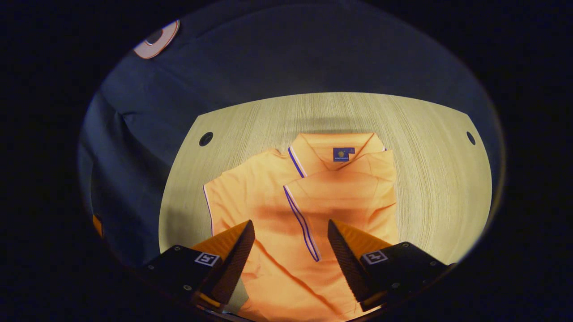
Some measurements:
Which is farther out, point (284, 272) or point (376, 172)? Answer: Point (376, 172) is further away.
What's the distance to point (225, 204) from the camera position, in cm? Answer: It's roughly 25.2 centimetres from the lens.
Where along the depth axis is point (245, 98), counting from the camera, in cm? Answer: Close to 37.9 centimetres.
